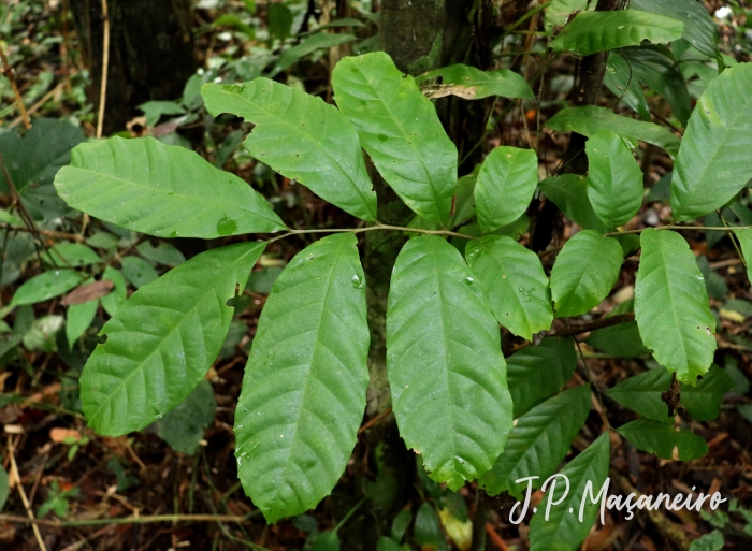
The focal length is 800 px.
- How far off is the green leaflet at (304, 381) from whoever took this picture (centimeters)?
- The camera is 35.4 centimetres from the green leaflet at (304, 381).
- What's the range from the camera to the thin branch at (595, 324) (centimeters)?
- Looks like 45.1 centimetres.
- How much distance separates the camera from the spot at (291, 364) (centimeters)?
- Its depth is about 35.7 centimetres.
